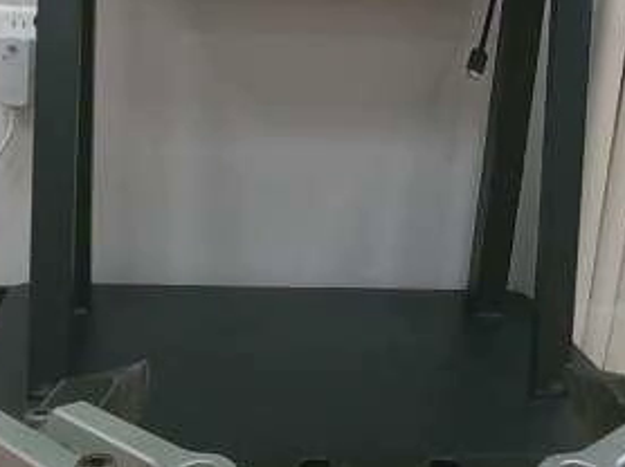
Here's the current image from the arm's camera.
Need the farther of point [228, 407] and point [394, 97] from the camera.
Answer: point [394, 97]
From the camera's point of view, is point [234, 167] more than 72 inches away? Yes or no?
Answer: no
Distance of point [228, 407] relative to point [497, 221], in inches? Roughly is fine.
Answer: 17
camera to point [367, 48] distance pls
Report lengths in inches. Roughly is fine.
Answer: 44
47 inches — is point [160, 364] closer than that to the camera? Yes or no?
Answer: yes
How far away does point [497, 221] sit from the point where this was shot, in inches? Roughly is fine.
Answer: 43
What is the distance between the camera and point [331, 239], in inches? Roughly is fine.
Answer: 48
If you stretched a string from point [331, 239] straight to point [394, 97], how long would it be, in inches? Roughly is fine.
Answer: 8
